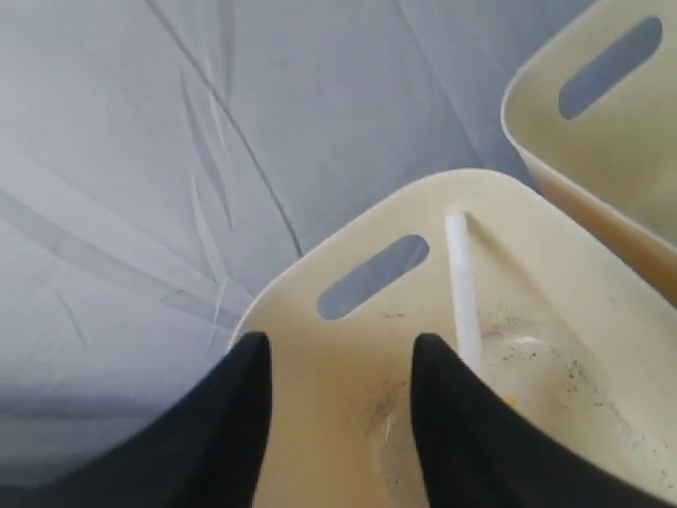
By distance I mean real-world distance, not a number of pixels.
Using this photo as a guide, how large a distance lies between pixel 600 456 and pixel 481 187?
6.41 inches

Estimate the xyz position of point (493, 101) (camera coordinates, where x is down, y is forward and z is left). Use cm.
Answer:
(-11.2, 45.4, -13.5)

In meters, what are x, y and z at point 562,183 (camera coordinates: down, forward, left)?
(-0.020, 0.221, -0.095)

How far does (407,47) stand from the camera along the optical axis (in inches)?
15.59

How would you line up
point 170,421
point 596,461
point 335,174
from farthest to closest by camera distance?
1. point 335,174
2. point 596,461
3. point 170,421

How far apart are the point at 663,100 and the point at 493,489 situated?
13.78 inches

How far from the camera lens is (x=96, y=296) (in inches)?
16.53

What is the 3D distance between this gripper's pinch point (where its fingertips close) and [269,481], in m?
0.139

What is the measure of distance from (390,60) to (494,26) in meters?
0.093

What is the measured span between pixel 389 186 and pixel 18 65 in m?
0.284

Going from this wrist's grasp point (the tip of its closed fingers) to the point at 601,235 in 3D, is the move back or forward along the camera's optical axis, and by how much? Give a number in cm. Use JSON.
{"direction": "forward", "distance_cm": 10.0}

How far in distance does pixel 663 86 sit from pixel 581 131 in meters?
0.063

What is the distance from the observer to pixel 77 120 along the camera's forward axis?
33.4 centimetres

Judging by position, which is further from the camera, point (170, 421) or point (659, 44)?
point (659, 44)

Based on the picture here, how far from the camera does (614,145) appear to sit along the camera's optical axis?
13.36 inches

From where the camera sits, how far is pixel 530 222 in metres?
0.234

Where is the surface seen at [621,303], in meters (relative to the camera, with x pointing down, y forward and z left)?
(0.028, 0.203, -0.110)

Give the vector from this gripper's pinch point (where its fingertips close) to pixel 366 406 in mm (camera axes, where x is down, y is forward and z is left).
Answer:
(87, 230, -18)

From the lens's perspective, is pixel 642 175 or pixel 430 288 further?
pixel 642 175

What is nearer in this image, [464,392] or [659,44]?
[464,392]

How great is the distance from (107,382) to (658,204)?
1.565 ft

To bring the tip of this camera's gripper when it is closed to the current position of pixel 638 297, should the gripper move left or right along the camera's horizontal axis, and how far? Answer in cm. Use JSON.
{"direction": "right", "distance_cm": 10.8}

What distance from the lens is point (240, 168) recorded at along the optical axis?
1.292ft

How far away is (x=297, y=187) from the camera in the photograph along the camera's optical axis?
42.2 cm

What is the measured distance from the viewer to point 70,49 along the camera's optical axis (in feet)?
1.018

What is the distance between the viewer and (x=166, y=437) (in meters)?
0.074

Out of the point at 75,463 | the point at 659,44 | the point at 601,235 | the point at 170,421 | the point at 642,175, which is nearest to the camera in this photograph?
the point at 170,421
